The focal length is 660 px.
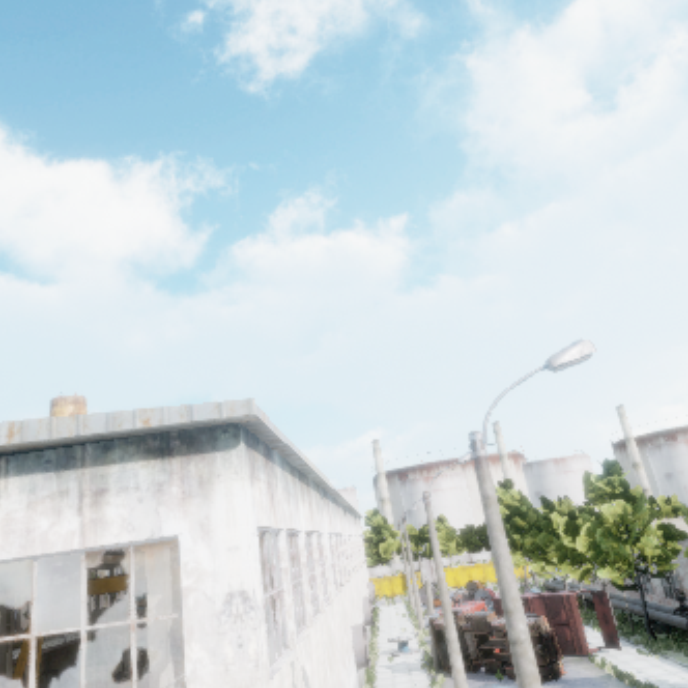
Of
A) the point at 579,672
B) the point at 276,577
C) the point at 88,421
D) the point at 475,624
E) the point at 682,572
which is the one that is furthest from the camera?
the point at 682,572

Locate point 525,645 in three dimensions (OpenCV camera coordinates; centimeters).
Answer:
(278, 464, 1116)

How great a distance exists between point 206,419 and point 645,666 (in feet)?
107

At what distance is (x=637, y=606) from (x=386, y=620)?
2887 cm

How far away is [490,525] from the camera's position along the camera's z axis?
38.4 feet

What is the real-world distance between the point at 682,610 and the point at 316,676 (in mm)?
31040

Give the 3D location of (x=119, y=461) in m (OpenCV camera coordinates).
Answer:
(-4.40, 2.23, 13.01)

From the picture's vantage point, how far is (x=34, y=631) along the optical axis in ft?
40.8

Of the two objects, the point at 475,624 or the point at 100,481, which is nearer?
the point at 100,481

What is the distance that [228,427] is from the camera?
42.9 ft

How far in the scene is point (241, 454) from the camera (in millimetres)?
12923

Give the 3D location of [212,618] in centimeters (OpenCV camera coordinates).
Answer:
(-236, 476, 1222)

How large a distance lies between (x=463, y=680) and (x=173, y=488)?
60.2 feet

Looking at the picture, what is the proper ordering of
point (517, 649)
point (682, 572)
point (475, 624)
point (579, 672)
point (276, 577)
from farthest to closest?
1. point (682, 572)
2. point (475, 624)
3. point (579, 672)
4. point (276, 577)
5. point (517, 649)

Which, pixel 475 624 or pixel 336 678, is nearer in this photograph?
pixel 336 678

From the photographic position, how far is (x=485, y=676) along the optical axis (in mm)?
38419

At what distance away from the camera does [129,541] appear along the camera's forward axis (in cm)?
1263

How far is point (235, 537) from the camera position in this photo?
494 inches

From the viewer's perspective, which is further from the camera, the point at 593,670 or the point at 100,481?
the point at 593,670

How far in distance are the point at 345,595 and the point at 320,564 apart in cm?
1004

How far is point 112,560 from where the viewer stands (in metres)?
44.8

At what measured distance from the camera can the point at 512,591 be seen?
11.4 metres

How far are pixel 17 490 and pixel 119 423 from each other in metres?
2.49
